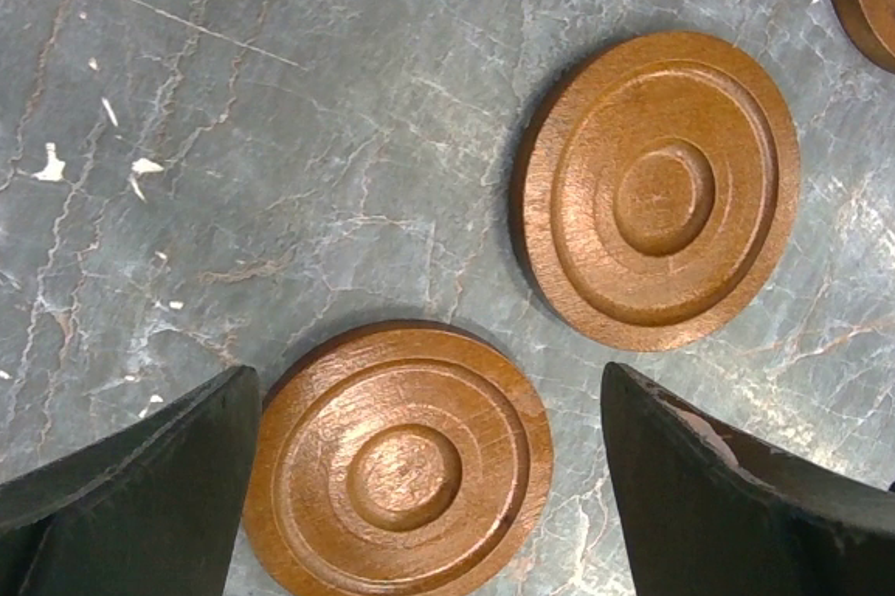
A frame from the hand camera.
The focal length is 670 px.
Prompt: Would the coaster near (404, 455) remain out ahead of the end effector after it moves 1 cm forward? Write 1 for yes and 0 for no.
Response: 1

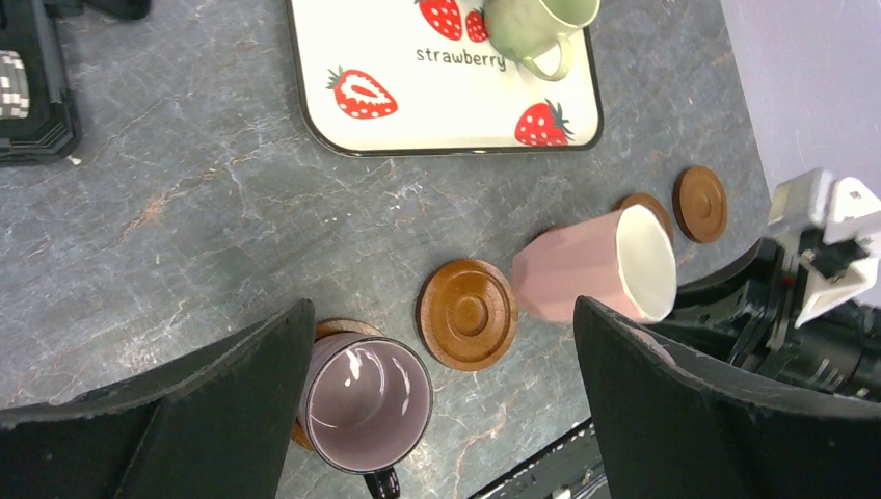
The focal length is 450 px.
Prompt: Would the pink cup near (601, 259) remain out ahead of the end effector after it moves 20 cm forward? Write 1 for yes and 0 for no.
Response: 0

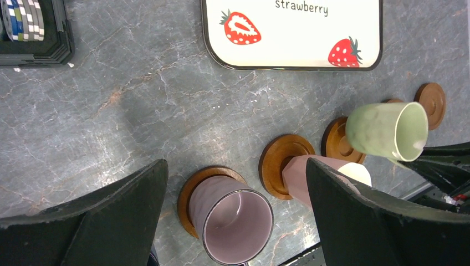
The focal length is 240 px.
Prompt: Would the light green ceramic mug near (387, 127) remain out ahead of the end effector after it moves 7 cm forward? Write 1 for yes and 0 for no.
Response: 1

